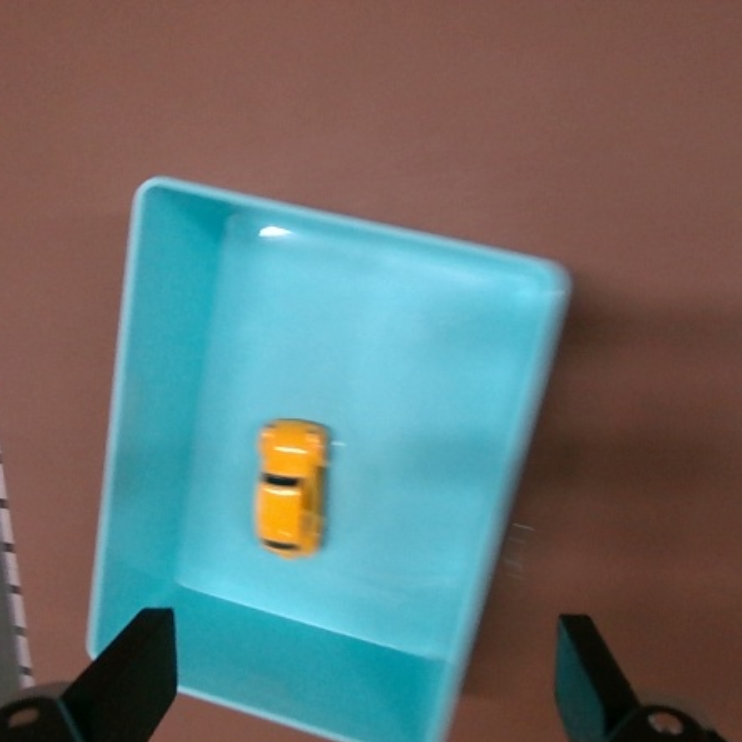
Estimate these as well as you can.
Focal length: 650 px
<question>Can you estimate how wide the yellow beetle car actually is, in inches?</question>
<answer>1.8</answer>
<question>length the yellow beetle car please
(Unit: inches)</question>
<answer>4.1</answer>
